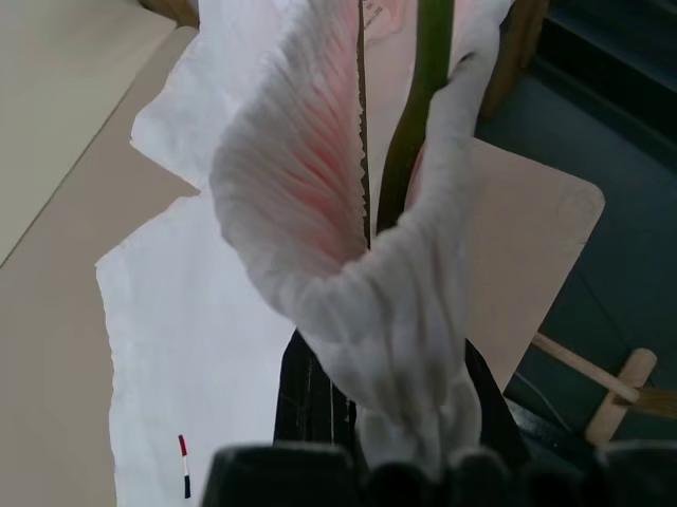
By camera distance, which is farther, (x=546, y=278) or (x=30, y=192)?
(x=30, y=192)

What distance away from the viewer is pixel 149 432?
0.923 ft

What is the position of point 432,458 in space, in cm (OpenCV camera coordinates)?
(1.6, 3.5, 7.1)

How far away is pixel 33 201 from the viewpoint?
1.287ft

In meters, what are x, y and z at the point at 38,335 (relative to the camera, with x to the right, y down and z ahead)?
(-0.247, 0.069, 0.339)

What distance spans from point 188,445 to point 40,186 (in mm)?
296

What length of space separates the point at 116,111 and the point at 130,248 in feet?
0.532

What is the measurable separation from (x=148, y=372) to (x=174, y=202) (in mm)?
136

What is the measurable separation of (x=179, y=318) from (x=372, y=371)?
254 mm

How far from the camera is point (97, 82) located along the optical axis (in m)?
0.429

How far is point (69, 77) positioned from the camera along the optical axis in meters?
0.442

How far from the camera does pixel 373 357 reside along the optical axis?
8.5 centimetres

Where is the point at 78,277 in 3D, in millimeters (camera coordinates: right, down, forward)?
(-219, 22, 350)

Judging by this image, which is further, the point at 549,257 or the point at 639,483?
the point at 549,257

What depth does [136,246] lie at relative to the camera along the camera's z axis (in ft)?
1.104

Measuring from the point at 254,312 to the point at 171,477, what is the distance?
11.9 centimetres

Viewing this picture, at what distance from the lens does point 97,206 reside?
1.219ft

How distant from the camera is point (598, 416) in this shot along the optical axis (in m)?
0.873

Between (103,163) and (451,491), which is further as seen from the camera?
(103,163)

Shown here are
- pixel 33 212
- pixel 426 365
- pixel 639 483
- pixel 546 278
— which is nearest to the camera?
pixel 639 483

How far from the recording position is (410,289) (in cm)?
9.0

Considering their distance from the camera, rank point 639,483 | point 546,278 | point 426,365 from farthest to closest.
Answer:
1. point 546,278
2. point 426,365
3. point 639,483
